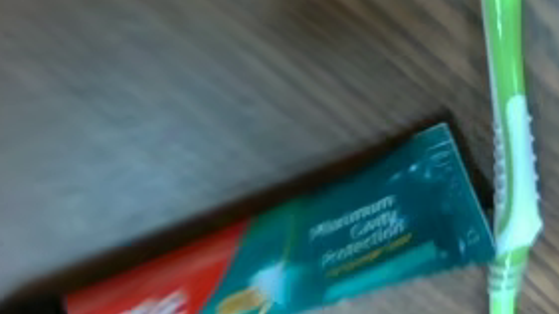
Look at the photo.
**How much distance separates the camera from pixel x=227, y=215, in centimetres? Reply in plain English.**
That's 16.3 centimetres.

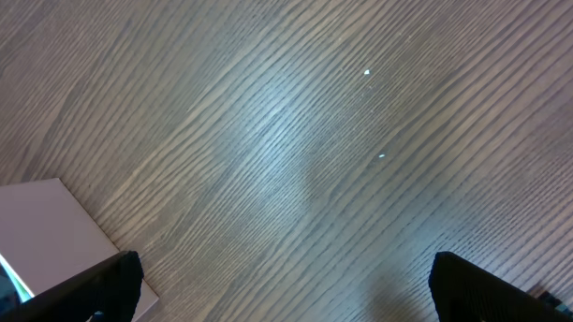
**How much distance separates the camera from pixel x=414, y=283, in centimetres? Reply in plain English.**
That's 30.1 centimetres.

